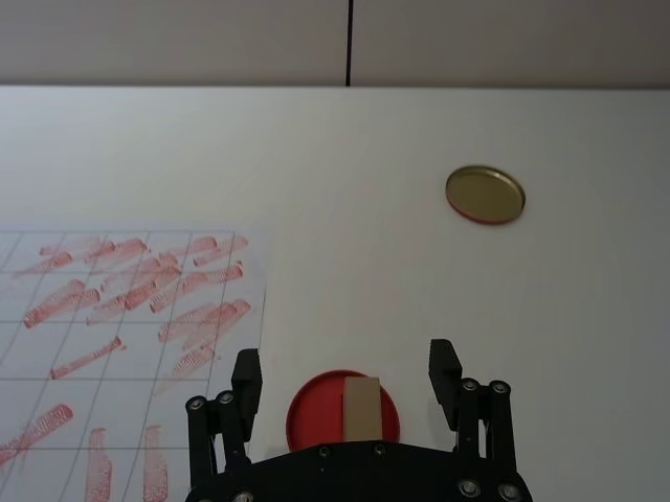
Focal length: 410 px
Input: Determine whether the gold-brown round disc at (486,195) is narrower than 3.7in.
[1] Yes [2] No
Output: [1]
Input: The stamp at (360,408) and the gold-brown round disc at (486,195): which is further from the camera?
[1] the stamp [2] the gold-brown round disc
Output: [2]
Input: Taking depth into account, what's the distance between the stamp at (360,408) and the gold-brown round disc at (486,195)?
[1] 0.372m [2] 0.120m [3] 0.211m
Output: [3]
